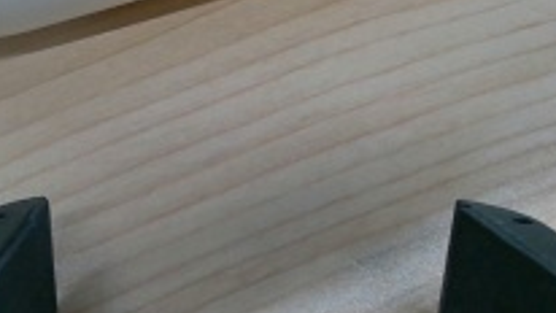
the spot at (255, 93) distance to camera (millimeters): 134
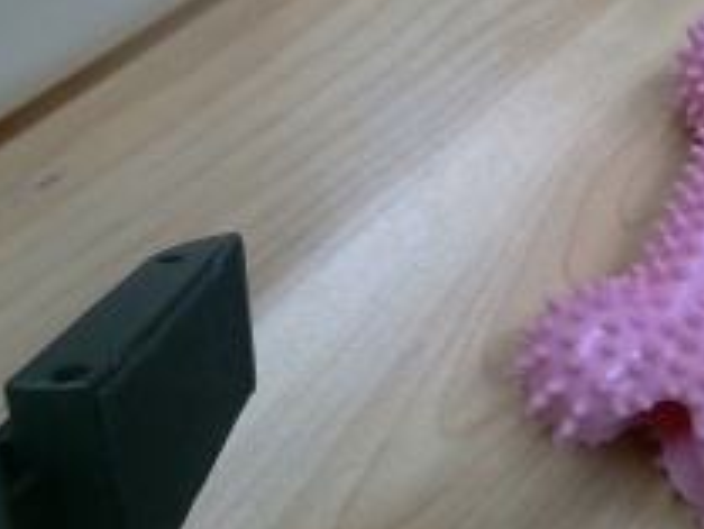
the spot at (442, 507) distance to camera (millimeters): 141
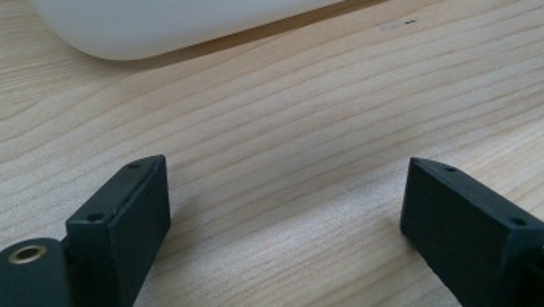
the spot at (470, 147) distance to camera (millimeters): 123
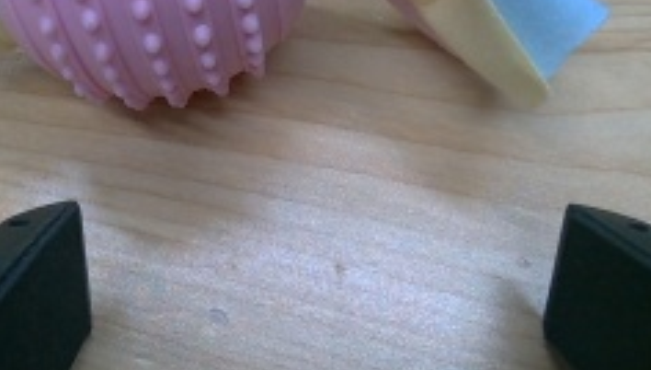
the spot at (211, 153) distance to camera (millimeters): 115
